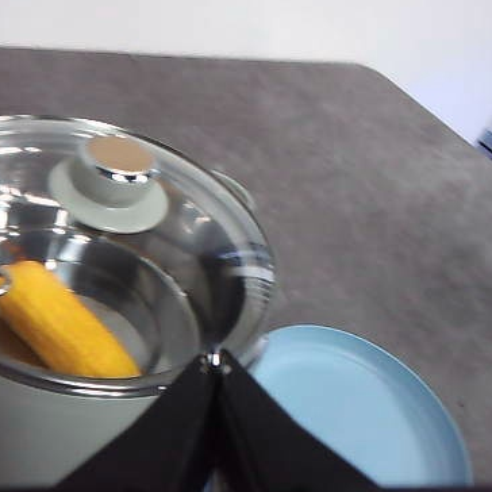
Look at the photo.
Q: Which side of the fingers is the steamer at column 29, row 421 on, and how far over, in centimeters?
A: left 8.9 cm
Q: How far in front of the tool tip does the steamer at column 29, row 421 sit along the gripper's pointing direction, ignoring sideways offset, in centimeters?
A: roughly 13.3 cm
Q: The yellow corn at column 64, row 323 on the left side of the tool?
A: yes
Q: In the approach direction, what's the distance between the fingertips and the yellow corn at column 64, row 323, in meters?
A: roughly 0.220 m
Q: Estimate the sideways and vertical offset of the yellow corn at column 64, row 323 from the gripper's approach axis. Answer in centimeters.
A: left 9.2 cm, down 10.5 cm
